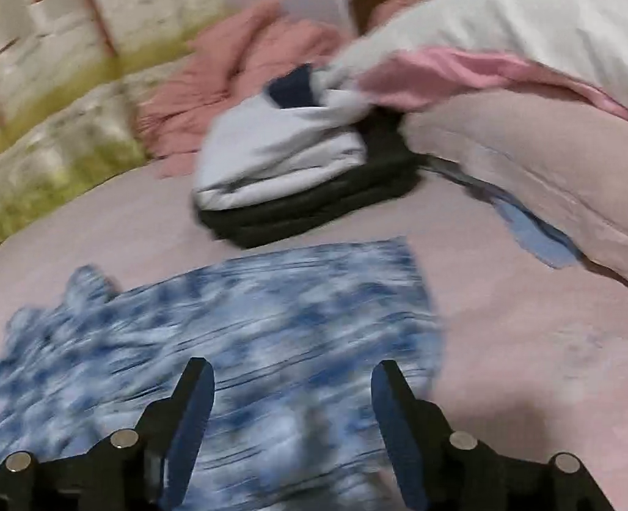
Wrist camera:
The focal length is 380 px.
Query: Looking at this photo, what's the depth of the spot at [174, 2]? Use inches. Number only.
Result: 40.4
Query: Compute the depth of the spot at [504, 7] in camera coordinates. Use inches. Number only.
Result: 9.6
Query: Quick one: the spot at [8, 124] or the spot at [474, 0], which is farther out from the camera?
Result: spot at [8, 124]
Query: How far is the spot at [97, 164] from where the picture was taken? Use inches. Number only.
Result: 45.8
